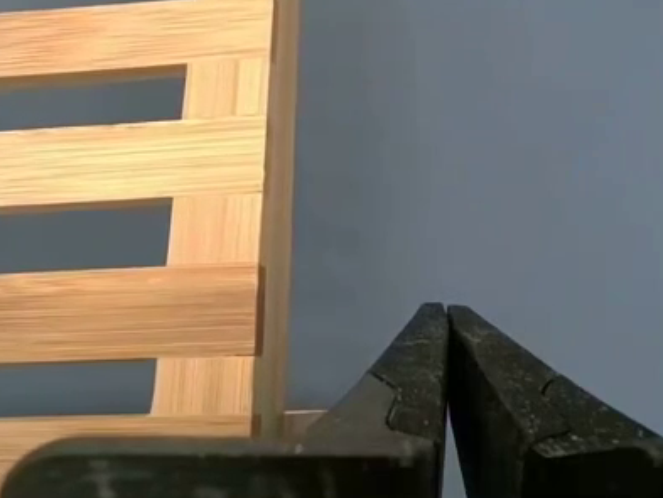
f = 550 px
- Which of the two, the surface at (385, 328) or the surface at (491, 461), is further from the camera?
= surface at (385, 328)
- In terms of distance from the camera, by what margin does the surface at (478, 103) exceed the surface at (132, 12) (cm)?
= 16.3
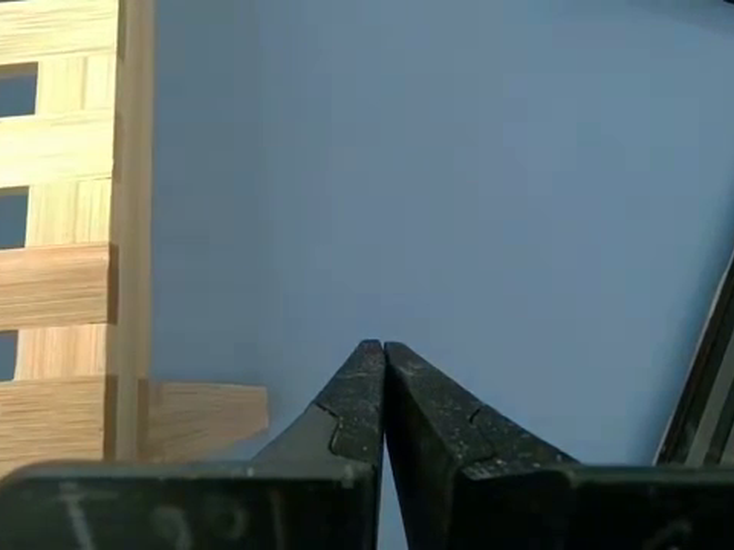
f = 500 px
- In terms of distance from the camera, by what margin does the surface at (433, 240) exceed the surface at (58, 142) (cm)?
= 18.1
